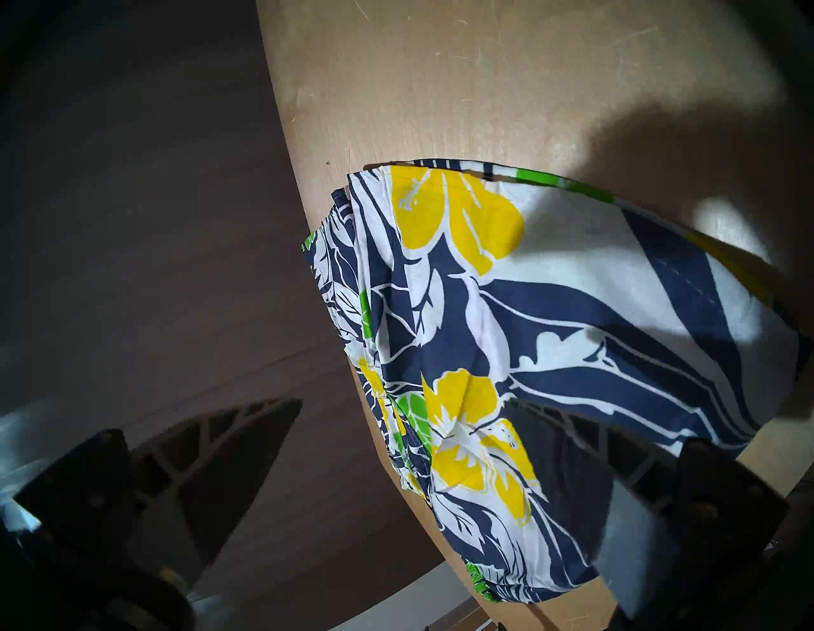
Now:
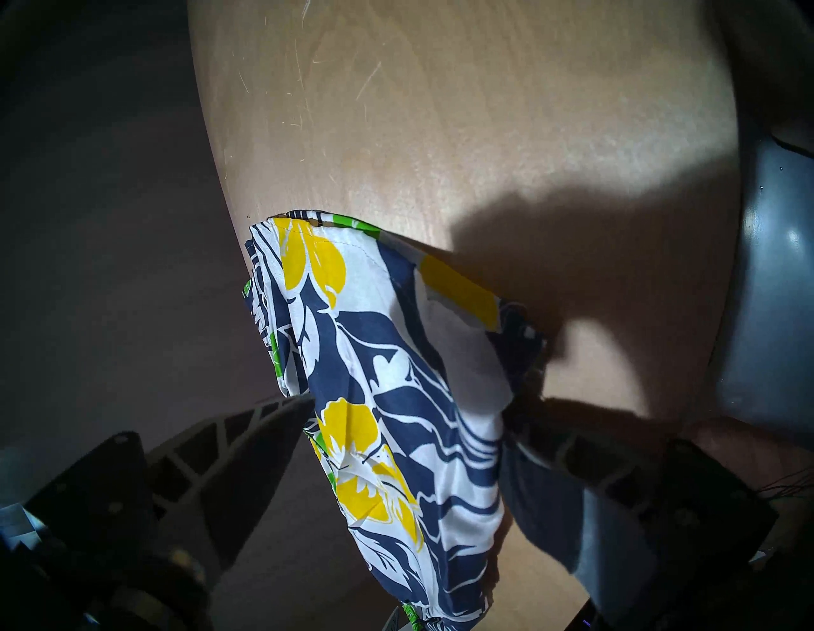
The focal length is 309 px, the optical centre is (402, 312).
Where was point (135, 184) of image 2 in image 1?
[173, 129]
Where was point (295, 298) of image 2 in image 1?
[421, 259]
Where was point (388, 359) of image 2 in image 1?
[563, 337]
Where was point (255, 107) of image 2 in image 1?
[378, 35]
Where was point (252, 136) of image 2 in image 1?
[362, 69]
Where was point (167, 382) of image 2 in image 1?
[205, 332]
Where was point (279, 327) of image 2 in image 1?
[373, 287]
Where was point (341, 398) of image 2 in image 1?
[462, 369]
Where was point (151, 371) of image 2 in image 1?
[188, 321]
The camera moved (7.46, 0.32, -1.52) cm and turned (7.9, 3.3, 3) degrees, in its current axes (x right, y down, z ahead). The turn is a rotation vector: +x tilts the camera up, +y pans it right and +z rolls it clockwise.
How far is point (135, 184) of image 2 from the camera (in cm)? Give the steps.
Match in image 1: (173, 129)
Lens distortion: too large to triangulate
Depth ≈ 74.8 cm
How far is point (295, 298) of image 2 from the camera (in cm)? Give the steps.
Match in image 1: (421, 259)
Lens distortion: small
Corrected for the turn = (421, 259) rotated by (-7.9, -3.3, -3) degrees = (401, 302)
Disparity in x = 401 - 295 = 106 px
Pixels from centre = 401 - 402 = -1 px
Depth = (focal length × move right - pixels from centre × move ahead) / disparity = (309 × 7.46 - (-1) × (-1.52)) / 106 = (2305.14 - 1.52) / 106 = 2303.62 / 106 = 21.7 cm
